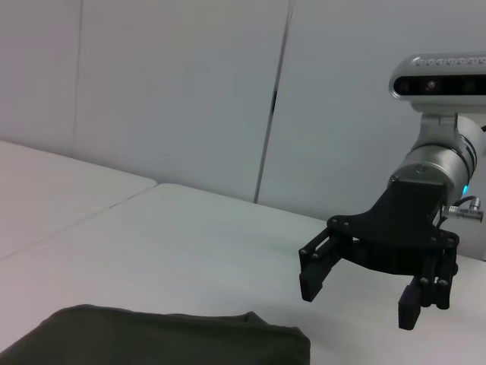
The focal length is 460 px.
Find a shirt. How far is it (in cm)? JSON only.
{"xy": [151, 338], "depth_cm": 39.5}
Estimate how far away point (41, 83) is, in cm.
85.8
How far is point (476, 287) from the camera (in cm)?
60.1
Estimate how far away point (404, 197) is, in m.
0.38
